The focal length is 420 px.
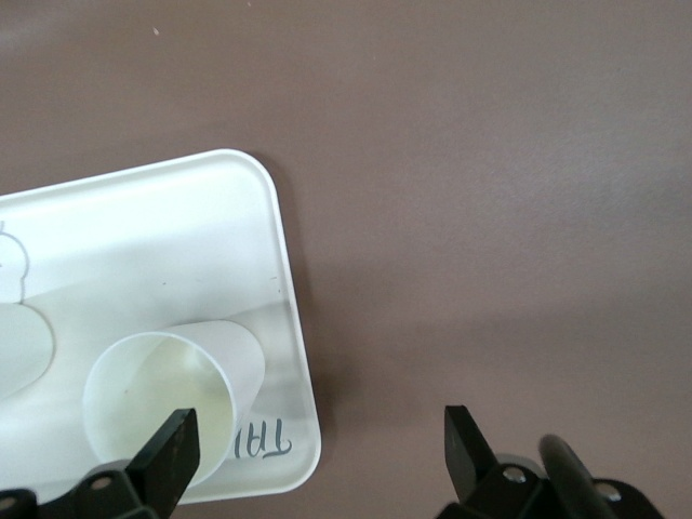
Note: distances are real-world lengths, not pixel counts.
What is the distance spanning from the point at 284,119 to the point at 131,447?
0.212 meters

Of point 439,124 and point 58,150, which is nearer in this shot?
point 439,124

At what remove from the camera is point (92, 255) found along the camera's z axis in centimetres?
28.4

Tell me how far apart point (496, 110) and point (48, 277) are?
1.048 feet

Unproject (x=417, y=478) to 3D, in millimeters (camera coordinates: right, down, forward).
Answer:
(45, 142, 271)

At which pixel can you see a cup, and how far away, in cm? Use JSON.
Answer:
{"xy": [173, 396], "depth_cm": 28.3}

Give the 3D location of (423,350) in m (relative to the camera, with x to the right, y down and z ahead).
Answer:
(0.048, 0.057, 0.268)

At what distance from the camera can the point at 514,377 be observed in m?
0.263

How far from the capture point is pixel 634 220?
0.826 feet

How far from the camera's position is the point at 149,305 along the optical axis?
0.925 ft

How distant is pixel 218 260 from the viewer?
274mm

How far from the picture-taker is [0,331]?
293 mm

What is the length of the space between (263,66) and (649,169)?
9.75 inches

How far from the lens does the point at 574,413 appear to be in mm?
260

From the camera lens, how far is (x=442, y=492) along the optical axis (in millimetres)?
270

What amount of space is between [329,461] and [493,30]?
294mm

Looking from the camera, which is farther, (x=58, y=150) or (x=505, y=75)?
(x=58, y=150)
